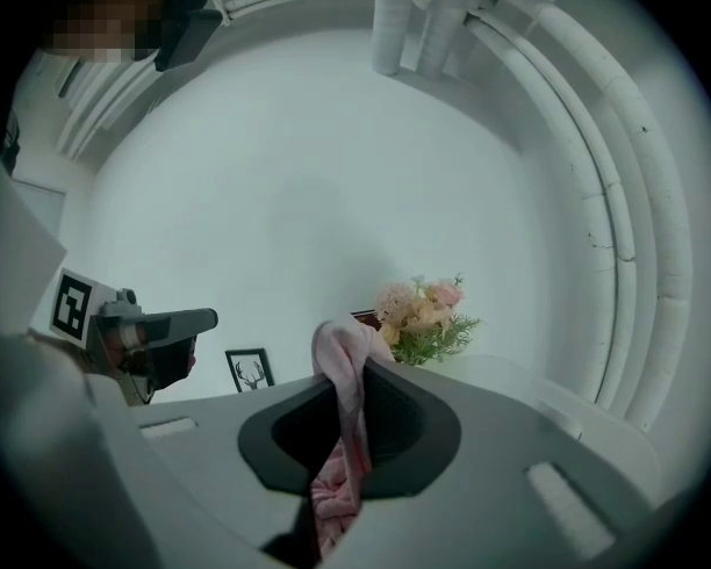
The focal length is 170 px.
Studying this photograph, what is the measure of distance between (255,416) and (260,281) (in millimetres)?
513

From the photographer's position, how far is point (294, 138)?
1.565 ft

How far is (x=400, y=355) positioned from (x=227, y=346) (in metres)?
0.574

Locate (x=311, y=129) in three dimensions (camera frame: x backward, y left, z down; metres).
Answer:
(-0.475, 0.149, -0.528)

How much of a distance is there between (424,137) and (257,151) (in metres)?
0.577

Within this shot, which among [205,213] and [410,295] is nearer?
[410,295]

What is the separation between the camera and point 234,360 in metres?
0.501

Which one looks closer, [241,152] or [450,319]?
[450,319]

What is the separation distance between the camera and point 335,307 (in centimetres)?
49.7

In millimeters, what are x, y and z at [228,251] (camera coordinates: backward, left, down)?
(-493, 411, -107)

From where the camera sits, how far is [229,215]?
48.8 centimetres

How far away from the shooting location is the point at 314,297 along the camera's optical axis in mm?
497

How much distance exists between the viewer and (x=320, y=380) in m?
0.088

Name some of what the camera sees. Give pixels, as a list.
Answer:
- cloth (340, 455)

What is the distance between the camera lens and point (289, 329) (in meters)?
0.501

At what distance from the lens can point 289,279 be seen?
496 mm

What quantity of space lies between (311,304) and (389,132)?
2.016ft
